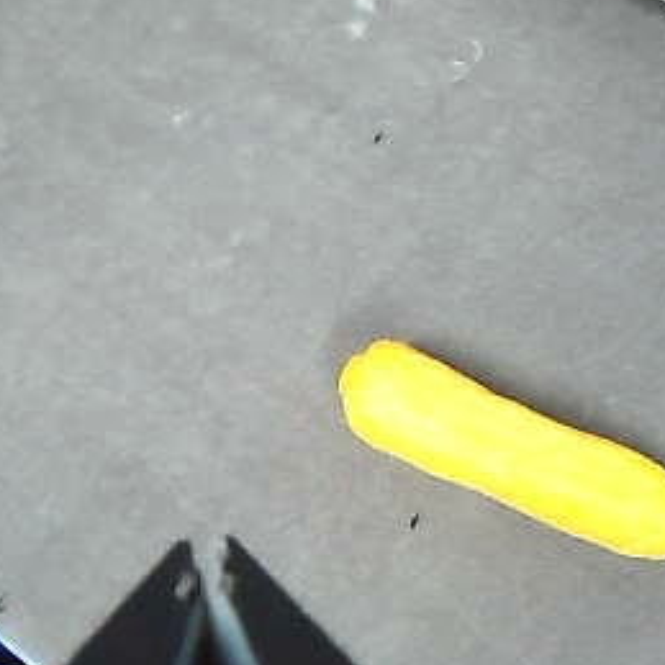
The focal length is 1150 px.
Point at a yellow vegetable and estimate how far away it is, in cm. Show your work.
Location: (419, 412)
Edge pixels: (502, 501), (543, 413)
Size in pixels = sqrt((543 - 502)^2 + (501 - 413)^2) = 97 px
Physical size: about 3.4 cm
Distance from the camera = focal length * physical size / size in pixels = 1150 * 3.4 / 97 = 40.3 cm
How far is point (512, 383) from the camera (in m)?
0.441
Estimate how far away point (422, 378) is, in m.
0.408
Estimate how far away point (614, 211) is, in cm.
45.9
